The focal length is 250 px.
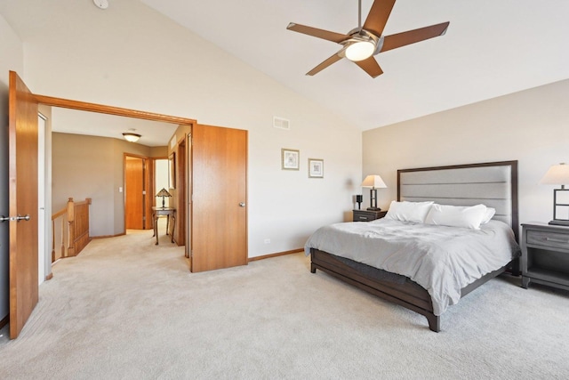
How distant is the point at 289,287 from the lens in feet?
10.0

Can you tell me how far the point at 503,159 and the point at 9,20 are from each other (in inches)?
237

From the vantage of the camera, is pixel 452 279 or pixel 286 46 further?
pixel 286 46

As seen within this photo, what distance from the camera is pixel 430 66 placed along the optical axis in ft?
10.6

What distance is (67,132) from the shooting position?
18.9 feet

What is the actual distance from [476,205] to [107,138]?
25.5 ft

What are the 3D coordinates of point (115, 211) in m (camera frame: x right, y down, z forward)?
(-4.23, 0.53, 6.26)

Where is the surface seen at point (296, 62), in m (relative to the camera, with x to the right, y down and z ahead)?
(0.18, -1.89, 3.73)

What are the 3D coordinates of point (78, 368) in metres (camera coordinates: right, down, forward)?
(-1.38, 1.20, 1.68)

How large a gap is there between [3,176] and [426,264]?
3.73 meters

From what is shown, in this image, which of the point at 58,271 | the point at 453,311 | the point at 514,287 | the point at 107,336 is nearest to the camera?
the point at 107,336

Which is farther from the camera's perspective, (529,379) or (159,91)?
(159,91)

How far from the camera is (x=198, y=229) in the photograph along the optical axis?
3592 millimetres

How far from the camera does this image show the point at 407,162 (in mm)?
4727

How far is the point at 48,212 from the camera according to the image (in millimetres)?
3293

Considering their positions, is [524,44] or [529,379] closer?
[529,379]

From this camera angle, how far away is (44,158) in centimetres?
324

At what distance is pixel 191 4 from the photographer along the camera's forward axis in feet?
10.1

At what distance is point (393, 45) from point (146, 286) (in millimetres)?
3710

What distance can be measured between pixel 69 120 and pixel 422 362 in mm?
6522

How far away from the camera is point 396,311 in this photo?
246 centimetres

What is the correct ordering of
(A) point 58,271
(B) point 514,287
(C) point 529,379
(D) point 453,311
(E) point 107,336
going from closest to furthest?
(C) point 529,379, (E) point 107,336, (D) point 453,311, (B) point 514,287, (A) point 58,271

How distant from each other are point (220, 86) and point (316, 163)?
2.17 metres
